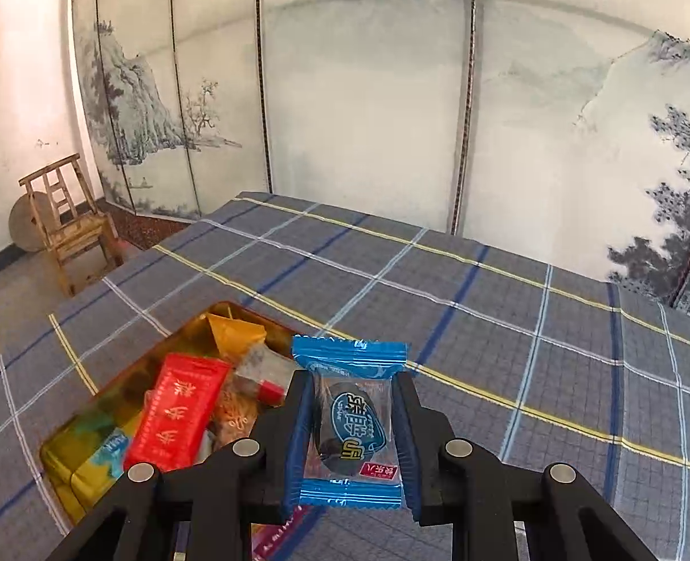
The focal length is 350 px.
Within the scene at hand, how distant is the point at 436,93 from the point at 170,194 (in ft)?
3.817

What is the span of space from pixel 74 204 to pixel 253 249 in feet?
6.182

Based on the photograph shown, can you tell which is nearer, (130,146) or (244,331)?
(244,331)

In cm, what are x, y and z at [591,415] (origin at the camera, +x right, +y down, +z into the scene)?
(23.3, 12.6, 25.3)

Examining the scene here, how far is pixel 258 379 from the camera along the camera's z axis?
0.259 metres

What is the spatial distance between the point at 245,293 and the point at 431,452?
0.373m

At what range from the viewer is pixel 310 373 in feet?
0.382

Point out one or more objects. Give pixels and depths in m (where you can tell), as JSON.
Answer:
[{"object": "blue-wrapped snack", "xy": [348, 417], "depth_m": 0.110}, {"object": "tin", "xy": [62, 467]}]

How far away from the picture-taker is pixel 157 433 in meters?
0.210

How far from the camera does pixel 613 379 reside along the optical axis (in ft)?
0.927

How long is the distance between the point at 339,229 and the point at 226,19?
0.715m

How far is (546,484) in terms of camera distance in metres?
0.061

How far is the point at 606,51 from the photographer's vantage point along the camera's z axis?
0.353m

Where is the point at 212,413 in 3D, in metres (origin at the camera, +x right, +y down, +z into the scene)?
(-0.105, 0.105, 0.250)

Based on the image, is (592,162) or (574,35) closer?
(574,35)

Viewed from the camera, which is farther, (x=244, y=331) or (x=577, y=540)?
(x=244, y=331)

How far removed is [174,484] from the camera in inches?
2.59

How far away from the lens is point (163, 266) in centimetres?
48.1
